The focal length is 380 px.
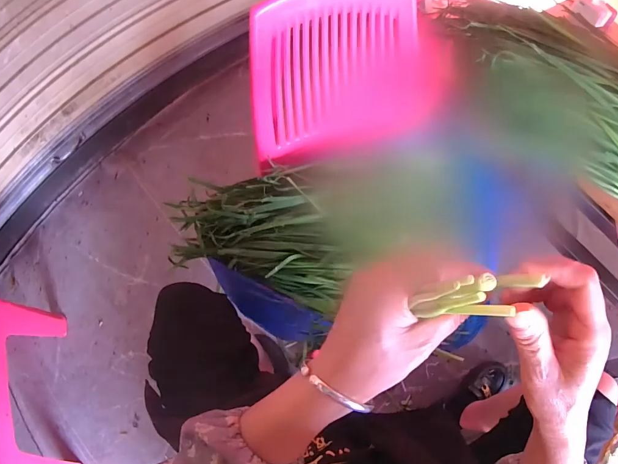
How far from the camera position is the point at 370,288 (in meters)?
0.222

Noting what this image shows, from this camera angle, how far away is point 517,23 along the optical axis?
0.520 metres

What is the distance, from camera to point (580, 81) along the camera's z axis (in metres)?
0.401

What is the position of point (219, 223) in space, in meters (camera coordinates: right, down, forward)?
(-0.143, -0.013, 0.587)

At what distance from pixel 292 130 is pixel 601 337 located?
576 mm

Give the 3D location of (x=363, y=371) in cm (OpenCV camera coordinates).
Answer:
(3.1, 8.5, 21.9)

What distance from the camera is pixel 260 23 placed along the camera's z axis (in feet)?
1.513

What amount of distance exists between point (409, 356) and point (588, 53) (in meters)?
0.558

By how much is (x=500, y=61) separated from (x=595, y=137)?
189 millimetres

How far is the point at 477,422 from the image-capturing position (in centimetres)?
61.4

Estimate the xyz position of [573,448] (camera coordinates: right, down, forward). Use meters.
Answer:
(0.183, 0.162, 0.189)

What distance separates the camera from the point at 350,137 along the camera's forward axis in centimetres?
63.5

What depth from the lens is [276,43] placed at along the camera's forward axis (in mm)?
503

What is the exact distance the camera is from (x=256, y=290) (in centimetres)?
55.6

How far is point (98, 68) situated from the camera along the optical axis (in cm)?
86.3
